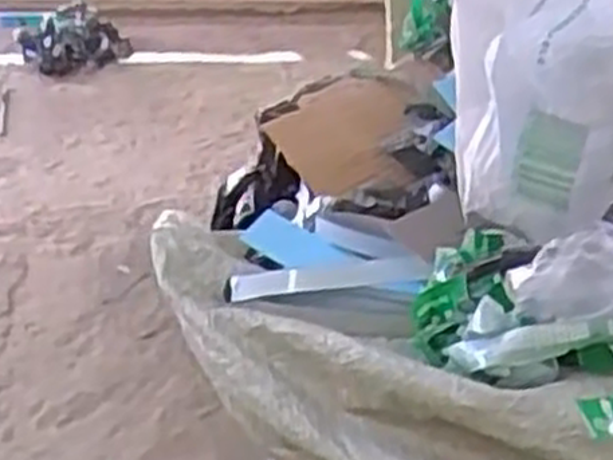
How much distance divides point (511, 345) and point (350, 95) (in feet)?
1.183

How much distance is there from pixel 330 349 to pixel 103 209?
0.675 m

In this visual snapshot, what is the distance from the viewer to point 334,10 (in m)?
1.723

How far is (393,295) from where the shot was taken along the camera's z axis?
0.663m

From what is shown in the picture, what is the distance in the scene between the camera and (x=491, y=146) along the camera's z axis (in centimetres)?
61.7

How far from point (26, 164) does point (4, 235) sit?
18.0 cm

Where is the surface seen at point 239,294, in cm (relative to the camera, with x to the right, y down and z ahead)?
(-4.4, 4.2, 68.8)

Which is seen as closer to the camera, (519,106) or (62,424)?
(519,106)

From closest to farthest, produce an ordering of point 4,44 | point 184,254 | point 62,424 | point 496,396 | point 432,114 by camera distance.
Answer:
point 496,396, point 184,254, point 432,114, point 62,424, point 4,44

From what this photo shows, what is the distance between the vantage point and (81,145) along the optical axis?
1.370m

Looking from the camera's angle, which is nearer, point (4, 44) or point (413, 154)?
point (413, 154)

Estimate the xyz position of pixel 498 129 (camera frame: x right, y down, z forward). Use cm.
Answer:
(11.6, -6.1, 61.6)

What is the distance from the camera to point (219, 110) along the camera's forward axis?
55.85 inches

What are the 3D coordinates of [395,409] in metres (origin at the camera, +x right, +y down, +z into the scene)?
(0.049, 0.100, 0.578)

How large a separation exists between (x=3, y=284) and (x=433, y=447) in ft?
2.251

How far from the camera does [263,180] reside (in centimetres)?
85.6

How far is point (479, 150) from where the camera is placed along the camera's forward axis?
24.55 inches

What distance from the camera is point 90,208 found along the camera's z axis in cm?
122.0

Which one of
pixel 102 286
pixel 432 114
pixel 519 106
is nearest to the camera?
pixel 519 106

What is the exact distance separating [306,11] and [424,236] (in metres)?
1.124

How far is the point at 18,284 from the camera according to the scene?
3.652ft

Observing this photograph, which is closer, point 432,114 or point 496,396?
point 496,396

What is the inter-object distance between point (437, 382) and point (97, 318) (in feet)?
1.947
